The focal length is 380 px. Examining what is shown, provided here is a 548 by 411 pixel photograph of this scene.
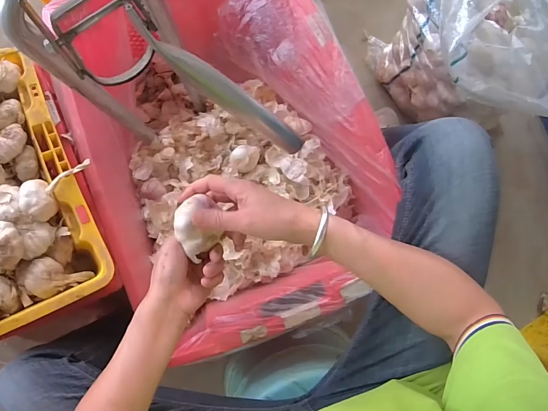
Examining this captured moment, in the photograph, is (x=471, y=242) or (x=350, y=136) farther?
(x=350, y=136)

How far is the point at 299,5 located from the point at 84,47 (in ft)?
1.200

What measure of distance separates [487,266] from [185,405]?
1.341 ft

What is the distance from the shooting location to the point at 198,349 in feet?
1.607

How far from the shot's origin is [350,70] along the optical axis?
52.6cm

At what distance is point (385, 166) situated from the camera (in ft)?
1.740

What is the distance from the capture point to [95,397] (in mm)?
318

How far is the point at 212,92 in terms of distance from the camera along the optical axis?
29.7cm

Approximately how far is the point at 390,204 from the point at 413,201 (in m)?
0.145

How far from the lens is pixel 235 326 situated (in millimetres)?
503

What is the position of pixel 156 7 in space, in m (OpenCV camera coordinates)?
(-0.107, -0.193, 0.317)

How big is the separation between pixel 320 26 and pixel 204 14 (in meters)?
0.256

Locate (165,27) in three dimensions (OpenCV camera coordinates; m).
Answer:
(-0.112, -0.194, 0.366)

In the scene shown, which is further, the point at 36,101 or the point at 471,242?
the point at 36,101

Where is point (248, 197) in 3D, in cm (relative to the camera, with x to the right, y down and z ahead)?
(-2.6, -0.8, 38.0)

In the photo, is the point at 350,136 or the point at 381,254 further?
the point at 350,136

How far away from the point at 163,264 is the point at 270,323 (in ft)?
0.657

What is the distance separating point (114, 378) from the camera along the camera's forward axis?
1.082ft

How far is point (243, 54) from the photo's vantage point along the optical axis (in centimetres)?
62.0

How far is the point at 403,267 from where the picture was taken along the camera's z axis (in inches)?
14.14

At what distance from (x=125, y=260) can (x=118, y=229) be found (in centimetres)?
4.8
